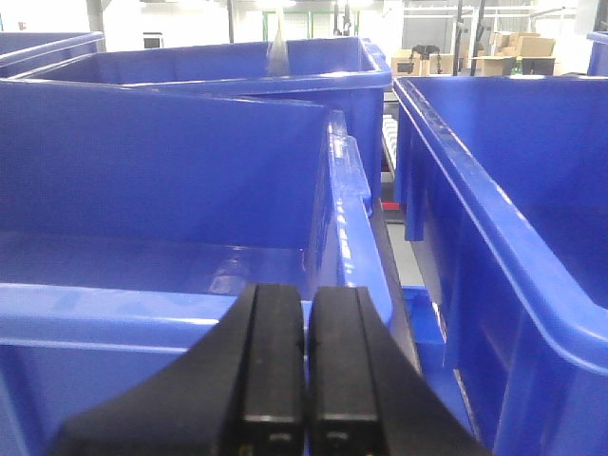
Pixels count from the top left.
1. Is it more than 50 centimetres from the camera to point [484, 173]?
No
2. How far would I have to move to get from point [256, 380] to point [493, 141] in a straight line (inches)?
From point [256, 380] to point [493, 141] it is 23 inches.
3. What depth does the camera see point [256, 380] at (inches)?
The range from the camera to point [256, 380] is 3 inches.
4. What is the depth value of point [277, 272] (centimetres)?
The range from the camera to point [277, 272] is 47 centimetres.
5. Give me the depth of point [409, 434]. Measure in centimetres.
From the viewpoint of this photo, point [409, 434] is 7 centimetres away.
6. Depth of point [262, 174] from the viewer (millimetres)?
In camera coordinates, point [262, 174] has a depth of 498 millimetres.
